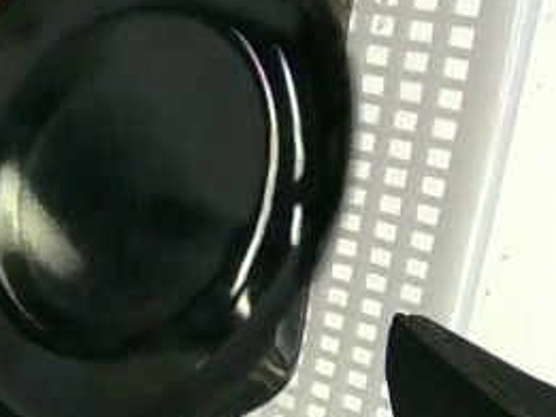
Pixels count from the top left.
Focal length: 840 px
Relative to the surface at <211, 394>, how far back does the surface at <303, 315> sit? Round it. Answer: 0.05 m
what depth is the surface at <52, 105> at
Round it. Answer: 0.18 m
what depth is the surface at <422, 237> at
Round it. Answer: 0.30 m
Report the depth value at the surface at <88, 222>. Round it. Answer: 0.20 m
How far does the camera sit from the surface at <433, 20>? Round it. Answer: 0.28 m
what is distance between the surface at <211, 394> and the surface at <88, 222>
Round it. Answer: 0.08 m
